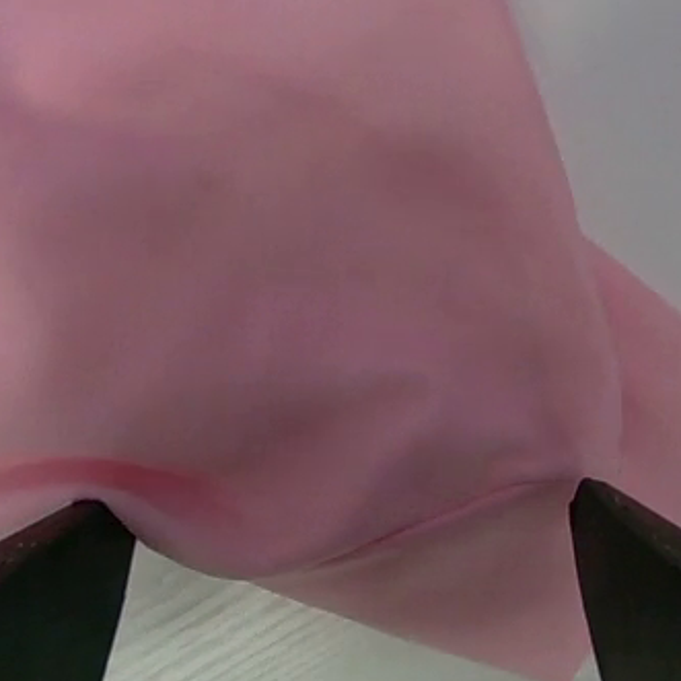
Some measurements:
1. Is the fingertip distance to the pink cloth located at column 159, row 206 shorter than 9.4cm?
Yes
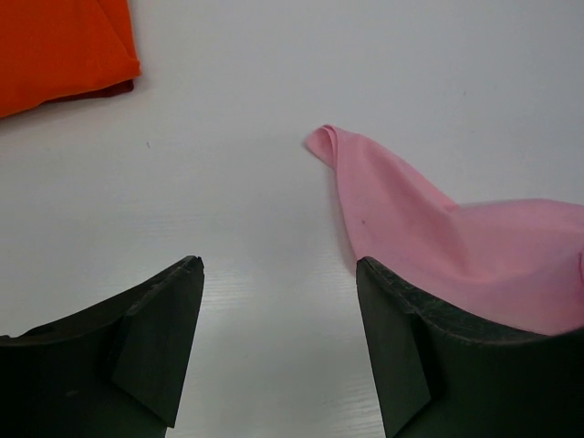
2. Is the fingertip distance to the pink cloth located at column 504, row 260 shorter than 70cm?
Yes
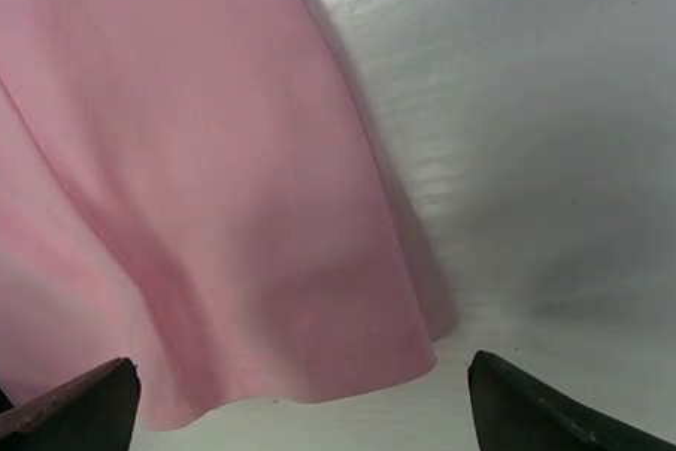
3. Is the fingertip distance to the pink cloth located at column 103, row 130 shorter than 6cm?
No
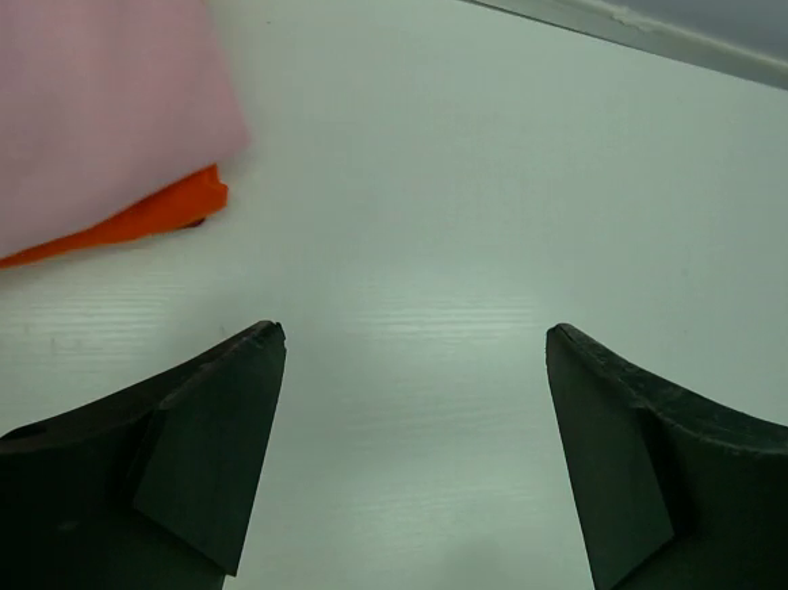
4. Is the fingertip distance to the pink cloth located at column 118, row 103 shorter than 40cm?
Yes
